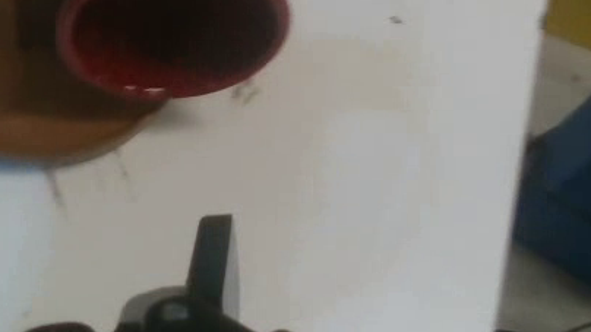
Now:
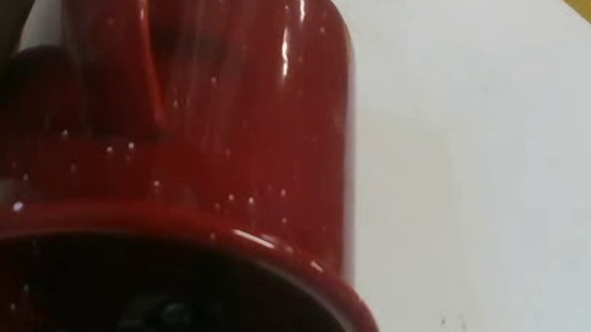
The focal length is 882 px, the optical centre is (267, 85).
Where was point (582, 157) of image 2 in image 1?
out of view
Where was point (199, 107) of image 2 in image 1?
out of view
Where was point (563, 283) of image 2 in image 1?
out of view
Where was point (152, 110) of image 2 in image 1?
out of view
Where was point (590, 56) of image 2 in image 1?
out of view
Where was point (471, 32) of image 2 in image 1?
out of view
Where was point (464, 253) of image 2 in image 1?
out of view
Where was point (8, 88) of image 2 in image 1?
out of view
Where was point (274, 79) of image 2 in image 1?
out of view
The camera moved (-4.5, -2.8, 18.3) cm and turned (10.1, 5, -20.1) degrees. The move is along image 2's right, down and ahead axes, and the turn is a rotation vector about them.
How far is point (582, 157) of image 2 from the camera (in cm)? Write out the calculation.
In image 1: out of view, so can't triangulate
Estimated depth ≈ 39.7 cm
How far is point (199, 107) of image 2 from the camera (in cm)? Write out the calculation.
In image 1: out of view, so can't triangulate
Estimated depth ≈ 16.7 cm
